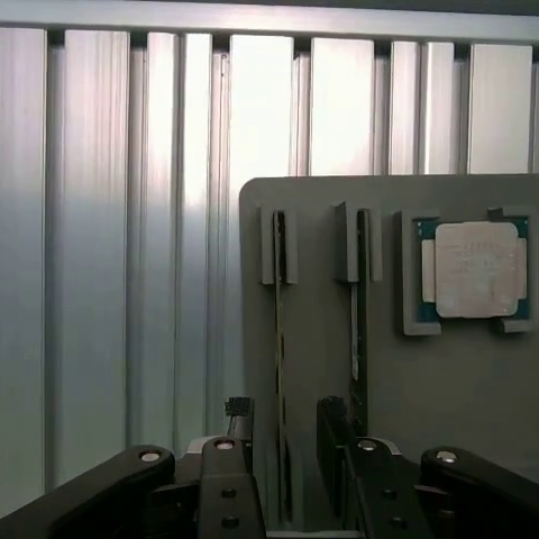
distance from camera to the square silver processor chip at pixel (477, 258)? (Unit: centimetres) 19.6 centimetres.
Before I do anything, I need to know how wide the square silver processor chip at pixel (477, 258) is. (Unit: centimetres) 3.9 centimetres.
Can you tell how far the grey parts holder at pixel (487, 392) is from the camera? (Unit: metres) 0.212 metres.
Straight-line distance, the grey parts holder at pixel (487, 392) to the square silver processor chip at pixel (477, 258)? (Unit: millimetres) 67 millimetres.
